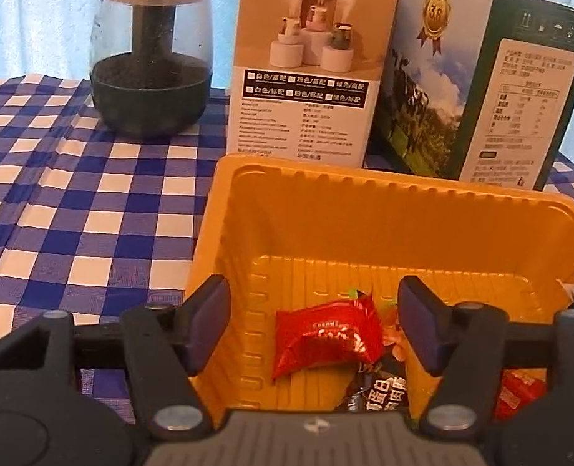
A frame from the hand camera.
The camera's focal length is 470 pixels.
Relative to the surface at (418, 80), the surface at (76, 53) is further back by 32.0 cm.
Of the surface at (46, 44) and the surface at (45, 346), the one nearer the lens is the surface at (45, 346).
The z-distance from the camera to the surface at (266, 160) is 29.9 cm.
